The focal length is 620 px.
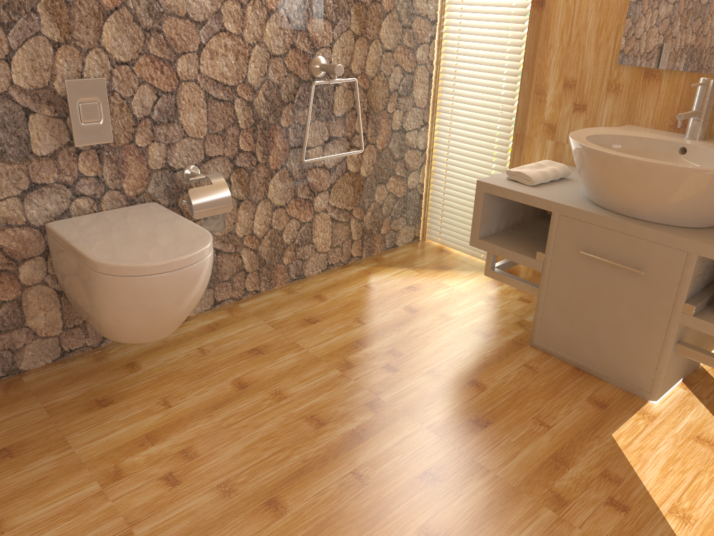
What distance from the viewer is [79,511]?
154 cm

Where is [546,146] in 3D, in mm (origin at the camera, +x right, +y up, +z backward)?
(806, 515, -2633)

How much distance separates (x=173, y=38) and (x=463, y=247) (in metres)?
1.71

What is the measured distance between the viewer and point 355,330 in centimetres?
240

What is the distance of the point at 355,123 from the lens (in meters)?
2.69

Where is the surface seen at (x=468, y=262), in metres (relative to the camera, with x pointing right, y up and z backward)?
(0.55, 0.03, -3.05)

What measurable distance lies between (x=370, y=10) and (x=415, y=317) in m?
1.27

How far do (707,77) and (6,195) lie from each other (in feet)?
7.54

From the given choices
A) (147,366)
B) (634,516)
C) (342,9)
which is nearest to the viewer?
(634,516)

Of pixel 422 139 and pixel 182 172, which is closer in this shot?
pixel 182 172

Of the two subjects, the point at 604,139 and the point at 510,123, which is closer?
the point at 604,139

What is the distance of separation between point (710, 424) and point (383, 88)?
1.80 metres

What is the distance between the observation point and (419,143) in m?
3.01

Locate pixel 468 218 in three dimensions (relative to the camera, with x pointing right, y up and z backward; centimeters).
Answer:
(55, 24, -303)

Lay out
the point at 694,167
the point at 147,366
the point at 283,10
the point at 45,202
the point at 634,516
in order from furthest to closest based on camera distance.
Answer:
the point at 283,10 > the point at 147,366 > the point at 45,202 > the point at 694,167 > the point at 634,516

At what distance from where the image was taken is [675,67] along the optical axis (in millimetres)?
2177

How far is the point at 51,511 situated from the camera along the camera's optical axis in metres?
1.54

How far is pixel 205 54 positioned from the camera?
2.11 m

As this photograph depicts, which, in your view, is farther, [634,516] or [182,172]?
[182,172]

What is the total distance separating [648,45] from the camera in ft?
7.30

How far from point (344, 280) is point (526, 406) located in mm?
1094

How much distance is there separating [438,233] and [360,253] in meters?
0.49

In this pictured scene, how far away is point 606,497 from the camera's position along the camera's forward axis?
1640 mm
